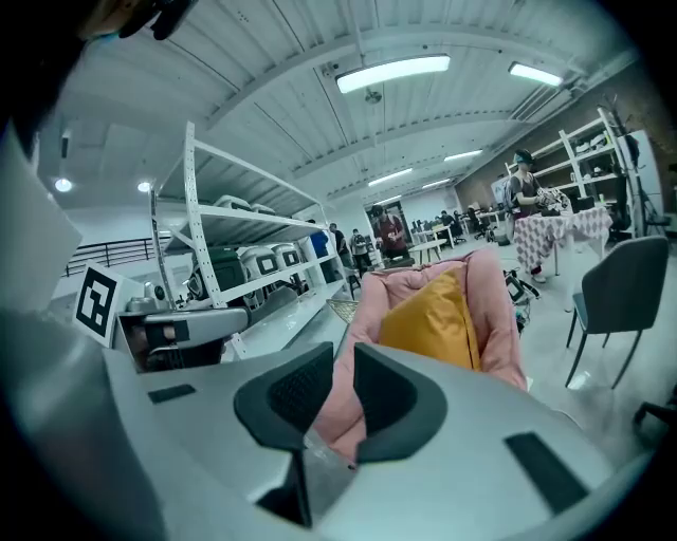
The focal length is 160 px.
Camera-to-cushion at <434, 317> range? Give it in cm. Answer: 36.6 centimetres
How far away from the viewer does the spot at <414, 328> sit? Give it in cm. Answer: 41.1 centimetres
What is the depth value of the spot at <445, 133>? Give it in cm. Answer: 261.4 centimetres
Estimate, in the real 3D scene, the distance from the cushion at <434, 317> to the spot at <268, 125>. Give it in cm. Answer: 259.8 centimetres
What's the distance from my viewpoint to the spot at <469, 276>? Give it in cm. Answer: 53.7 centimetres
